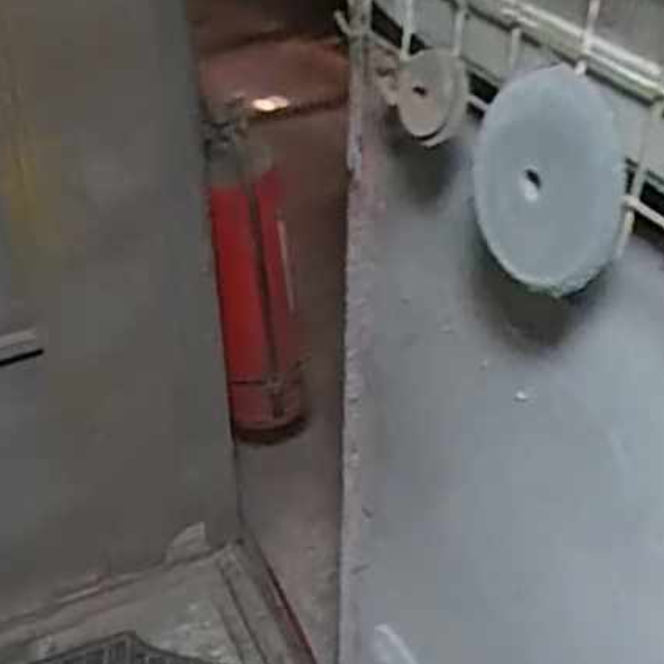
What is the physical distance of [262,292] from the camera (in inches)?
66.93

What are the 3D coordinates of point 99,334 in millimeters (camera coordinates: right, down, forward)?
(-397, 5, 1560)

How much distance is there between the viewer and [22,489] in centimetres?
148.0

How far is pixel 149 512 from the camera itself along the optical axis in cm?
161.2

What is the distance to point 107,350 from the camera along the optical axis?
1.555m

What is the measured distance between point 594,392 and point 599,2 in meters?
0.238

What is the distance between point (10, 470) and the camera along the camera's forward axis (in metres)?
1.459

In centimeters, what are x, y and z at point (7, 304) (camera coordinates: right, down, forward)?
(-54.0, -4.5, 152.1)

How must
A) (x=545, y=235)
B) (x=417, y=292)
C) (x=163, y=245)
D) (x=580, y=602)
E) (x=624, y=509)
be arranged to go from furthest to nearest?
(x=163, y=245) → (x=417, y=292) → (x=580, y=602) → (x=624, y=509) → (x=545, y=235)

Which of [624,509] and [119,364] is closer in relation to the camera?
[624,509]

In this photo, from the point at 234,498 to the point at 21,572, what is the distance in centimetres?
38.3

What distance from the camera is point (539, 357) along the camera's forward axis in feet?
2.024

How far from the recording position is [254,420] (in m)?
1.653

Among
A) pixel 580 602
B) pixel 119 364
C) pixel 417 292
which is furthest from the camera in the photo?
pixel 119 364

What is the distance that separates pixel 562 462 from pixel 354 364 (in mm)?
293

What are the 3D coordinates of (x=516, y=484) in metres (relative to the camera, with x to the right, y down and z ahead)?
(0.141, 0.117, 0.691)

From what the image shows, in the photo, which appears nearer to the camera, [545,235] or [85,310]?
[545,235]

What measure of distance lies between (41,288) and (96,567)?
48.9 cm

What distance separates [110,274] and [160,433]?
30.4 centimetres

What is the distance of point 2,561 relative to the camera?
58.89 inches

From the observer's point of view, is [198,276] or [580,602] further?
[198,276]

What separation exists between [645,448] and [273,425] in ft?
3.707

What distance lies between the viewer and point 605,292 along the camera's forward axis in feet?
1.741
